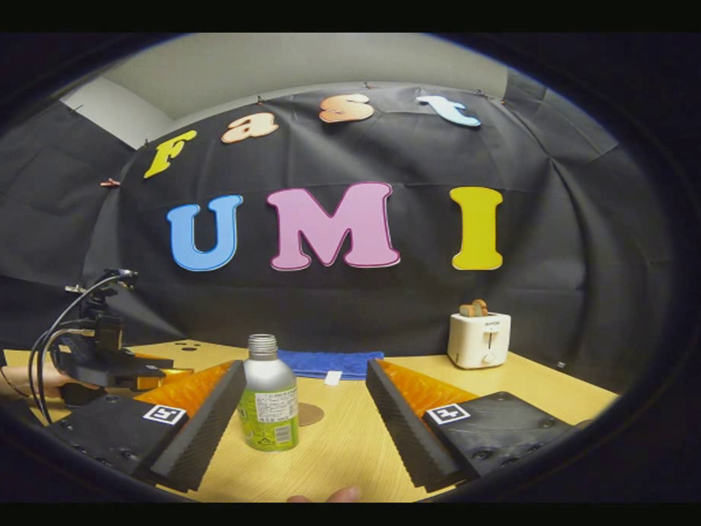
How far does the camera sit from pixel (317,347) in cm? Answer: 58.0
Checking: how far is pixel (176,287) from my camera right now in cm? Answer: 60.0
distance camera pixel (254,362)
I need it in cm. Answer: 18.2
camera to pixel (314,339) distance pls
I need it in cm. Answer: 58.0
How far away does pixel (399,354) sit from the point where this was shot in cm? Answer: 56.8
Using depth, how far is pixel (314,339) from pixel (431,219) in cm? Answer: 46.8
